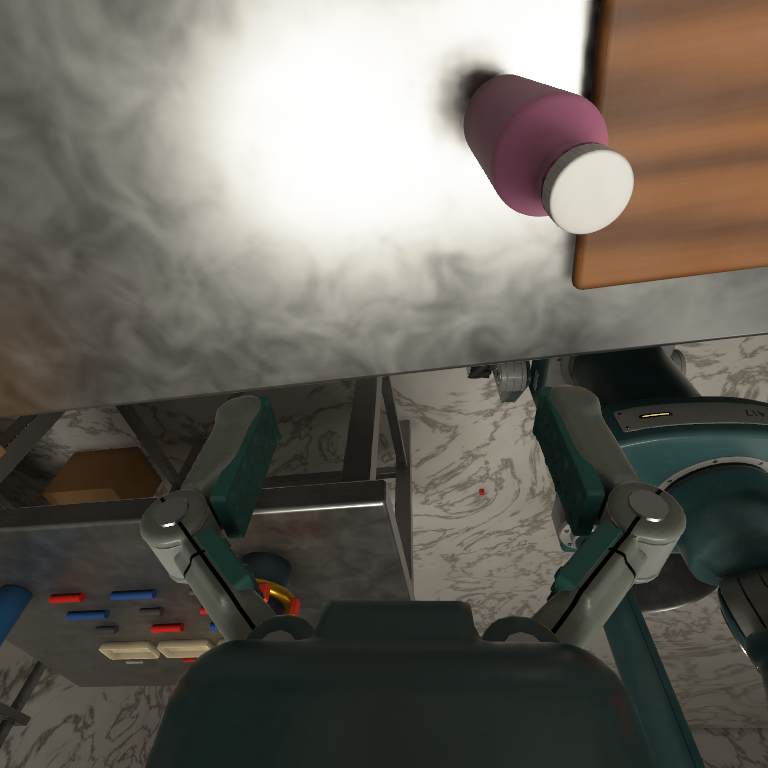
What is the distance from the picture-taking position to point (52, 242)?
15.62 inches

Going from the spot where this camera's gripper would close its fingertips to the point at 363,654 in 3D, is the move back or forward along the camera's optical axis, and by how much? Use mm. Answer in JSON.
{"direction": "back", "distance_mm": 65}

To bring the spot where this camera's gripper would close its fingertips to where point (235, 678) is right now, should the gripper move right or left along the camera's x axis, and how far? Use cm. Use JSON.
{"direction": "left", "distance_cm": 2.3}

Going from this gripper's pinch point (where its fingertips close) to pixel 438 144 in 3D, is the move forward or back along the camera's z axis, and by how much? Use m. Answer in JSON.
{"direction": "forward", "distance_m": 0.217}

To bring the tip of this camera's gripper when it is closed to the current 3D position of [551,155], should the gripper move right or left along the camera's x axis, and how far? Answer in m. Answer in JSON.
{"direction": "right", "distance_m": 0.066}

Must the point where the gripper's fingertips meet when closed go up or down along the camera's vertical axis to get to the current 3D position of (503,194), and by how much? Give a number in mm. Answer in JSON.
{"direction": "up", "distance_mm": 104}

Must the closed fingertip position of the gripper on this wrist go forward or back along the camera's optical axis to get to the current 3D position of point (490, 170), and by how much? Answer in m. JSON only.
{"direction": "forward", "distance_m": 0.105}

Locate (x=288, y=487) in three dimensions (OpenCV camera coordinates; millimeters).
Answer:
(-152, 164, 699)

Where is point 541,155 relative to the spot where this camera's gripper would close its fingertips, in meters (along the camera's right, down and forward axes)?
(0.063, -0.107, 0.072)

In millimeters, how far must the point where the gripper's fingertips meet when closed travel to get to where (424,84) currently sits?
295

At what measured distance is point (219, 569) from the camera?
7.9 centimetres

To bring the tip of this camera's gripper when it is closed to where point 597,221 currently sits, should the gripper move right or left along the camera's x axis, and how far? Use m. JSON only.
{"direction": "right", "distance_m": 0.079}

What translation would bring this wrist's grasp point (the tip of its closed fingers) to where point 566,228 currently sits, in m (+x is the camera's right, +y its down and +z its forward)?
(0.068, -0.070, 0.057)

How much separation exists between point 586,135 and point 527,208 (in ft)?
0.13

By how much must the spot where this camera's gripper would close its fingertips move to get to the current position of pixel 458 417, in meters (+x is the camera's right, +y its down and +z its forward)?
(0.278, 0.120, 1.554)

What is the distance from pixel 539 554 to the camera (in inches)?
87.57

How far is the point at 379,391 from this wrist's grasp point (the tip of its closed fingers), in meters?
0.84

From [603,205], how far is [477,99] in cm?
17.3

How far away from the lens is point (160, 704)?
3.22 metres

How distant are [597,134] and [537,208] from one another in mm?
37
